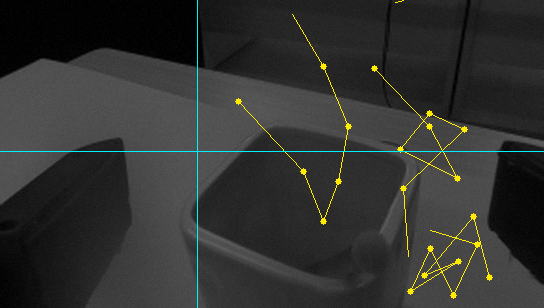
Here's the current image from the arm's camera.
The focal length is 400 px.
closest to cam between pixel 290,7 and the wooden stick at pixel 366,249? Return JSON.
{"value": "wooden stick at pixel 366,249"}
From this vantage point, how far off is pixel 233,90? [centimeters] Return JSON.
{"value_cm": 51.1}
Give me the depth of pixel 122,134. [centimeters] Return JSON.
{"value_cm": 41.6}
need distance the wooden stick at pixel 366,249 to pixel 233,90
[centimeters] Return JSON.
{"value_cm": 42.2}
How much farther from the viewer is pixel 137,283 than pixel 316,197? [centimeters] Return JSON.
{"value_cm": 5.0}
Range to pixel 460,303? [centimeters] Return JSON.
{"value_cm": 23.5}
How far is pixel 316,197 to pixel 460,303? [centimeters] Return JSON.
{"value_cm": 10.7}
